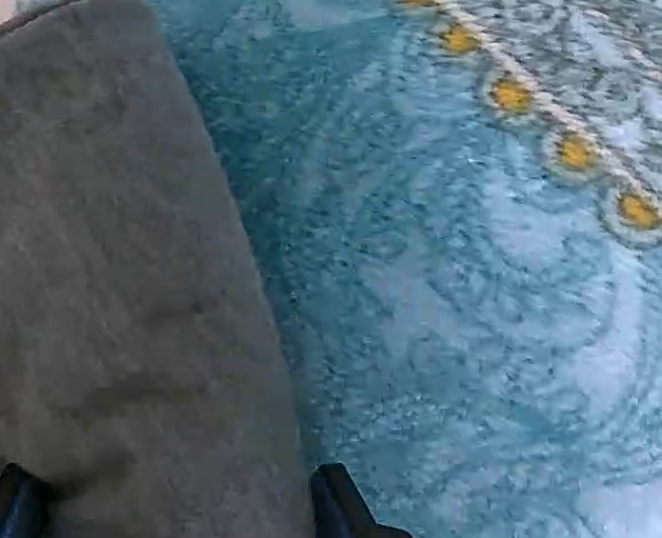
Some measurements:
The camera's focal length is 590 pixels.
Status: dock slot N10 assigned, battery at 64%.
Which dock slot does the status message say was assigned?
Slot N10

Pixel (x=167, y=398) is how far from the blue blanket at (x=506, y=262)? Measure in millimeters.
64

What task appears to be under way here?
The gripper seems to be reaching for or handling the grey cloth-like item.

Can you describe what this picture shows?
A large piece of grey, soft-looking material lies on teal patterned fabric with yellow dots along a pale line, with the dark tips of a gripper at the bottom edge.

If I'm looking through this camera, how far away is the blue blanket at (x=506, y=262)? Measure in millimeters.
103

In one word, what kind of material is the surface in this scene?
Fabric

